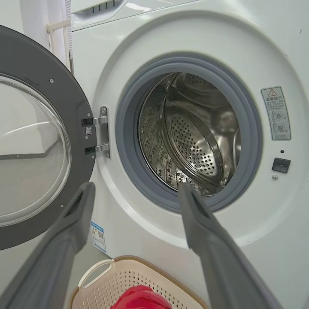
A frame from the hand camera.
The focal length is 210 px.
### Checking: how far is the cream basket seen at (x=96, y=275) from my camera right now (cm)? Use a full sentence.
The estimated depth of the cream basket seen at (x=96, y=275) from the camera is 51.0 cm.

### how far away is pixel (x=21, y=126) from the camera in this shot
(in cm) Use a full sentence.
In camera coordinates, pixel (x=21, y=126) has a depth of 37.1 cm.

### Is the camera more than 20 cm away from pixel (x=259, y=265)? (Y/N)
Y

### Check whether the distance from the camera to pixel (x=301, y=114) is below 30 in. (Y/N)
Y

